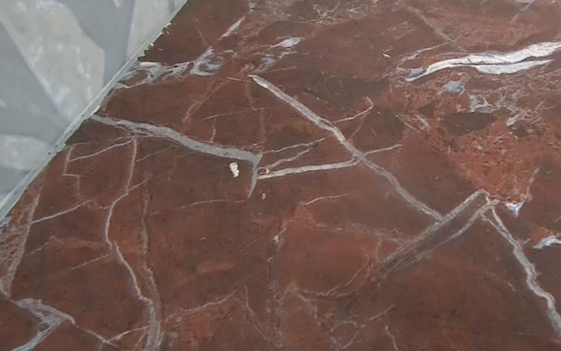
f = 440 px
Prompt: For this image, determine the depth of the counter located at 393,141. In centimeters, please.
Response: 22.2 centimeters

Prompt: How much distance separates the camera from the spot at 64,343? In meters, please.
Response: 0.215 meters

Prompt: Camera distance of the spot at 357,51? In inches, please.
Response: 10.4 inches

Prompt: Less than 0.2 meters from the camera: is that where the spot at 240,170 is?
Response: no

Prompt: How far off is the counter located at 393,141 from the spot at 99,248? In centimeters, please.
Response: 14.2 centimeters

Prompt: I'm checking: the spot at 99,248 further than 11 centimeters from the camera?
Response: yes

